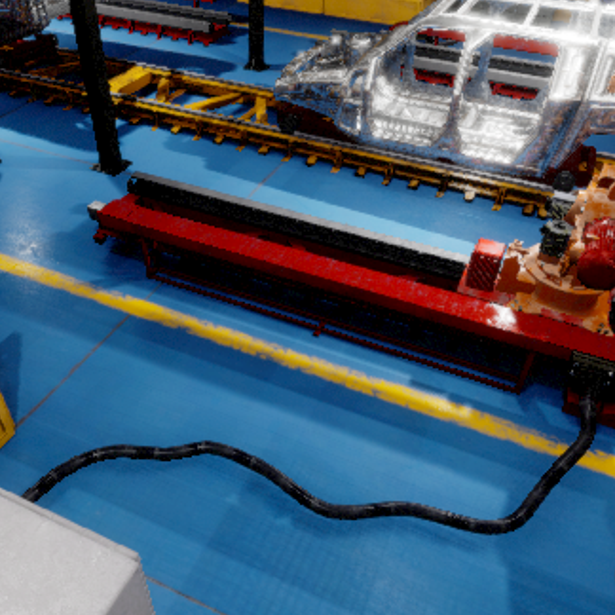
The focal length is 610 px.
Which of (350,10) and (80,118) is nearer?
(80,118)

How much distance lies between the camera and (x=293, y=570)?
141 inches

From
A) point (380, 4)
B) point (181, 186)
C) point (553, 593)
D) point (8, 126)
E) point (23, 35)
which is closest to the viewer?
point (553, 593)

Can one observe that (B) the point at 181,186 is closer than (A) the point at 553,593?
No

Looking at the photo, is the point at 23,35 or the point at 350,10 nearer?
the point at 23,35

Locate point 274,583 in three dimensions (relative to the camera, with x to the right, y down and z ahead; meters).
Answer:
(-0.20, 1.61, 3.52)

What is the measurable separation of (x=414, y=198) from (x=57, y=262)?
3907mm

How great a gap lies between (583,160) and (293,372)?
4829mm

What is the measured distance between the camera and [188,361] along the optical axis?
486 cm

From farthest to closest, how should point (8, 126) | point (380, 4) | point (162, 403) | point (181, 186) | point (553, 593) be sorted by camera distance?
1. point (380, 4)
2. point (8, 126)
3. point (181, 186)
4. point (162, 403)
5. point (553, 593)

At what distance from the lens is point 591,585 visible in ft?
11.8

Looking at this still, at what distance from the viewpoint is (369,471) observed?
4140 mm

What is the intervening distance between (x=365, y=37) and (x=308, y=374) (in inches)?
203

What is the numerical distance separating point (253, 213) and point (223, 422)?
247 cm

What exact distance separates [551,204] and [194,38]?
27.3ft

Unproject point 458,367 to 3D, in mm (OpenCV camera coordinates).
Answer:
(1214, 484, 4938)

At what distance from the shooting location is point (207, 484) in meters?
4.00

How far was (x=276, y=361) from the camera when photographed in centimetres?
490

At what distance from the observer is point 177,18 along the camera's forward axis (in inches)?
424

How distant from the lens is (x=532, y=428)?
177 inches

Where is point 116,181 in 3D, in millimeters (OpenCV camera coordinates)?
(-2226, -1468, 7022)

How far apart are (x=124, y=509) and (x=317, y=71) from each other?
5.06 meters

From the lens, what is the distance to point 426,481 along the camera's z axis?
4.10 m
